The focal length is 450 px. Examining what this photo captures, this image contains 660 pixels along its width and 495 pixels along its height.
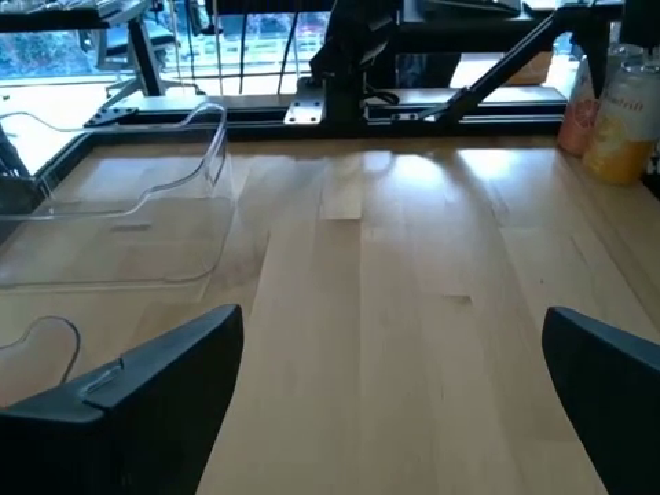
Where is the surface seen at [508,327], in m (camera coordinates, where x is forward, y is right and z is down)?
(0.347, 0.140, 0.063)

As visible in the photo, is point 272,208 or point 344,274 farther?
point 272,208

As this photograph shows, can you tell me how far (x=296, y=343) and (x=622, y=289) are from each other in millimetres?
279

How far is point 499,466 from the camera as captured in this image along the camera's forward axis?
26.7 cm

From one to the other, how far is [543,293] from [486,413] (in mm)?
131

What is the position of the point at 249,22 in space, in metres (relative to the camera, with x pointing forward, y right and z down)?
(0.897, -0.161, -0.451)

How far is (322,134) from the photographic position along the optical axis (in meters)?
0.610

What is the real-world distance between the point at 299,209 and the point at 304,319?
0.513 ft

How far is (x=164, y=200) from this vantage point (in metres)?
0.516

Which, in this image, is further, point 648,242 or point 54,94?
point 54,94

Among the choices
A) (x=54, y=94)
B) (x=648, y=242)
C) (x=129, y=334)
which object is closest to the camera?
(x=129, y=334)

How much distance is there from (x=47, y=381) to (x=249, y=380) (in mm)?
153

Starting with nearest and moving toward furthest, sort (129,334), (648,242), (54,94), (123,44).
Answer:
(129,334) → (648,242) → (123,44) → (54,94)

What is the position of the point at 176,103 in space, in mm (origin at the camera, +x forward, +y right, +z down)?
(702, -240, -225)

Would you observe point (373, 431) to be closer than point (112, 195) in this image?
Yes

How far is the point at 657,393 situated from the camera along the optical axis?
0.069 meters

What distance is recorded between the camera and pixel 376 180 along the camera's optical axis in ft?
1.711

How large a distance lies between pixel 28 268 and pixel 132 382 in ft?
1.485

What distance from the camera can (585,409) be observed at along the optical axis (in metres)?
0.088

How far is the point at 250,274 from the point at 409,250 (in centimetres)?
15.0

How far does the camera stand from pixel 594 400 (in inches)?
3.33

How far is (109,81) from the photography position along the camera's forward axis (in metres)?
2.917

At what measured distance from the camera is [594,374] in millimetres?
84
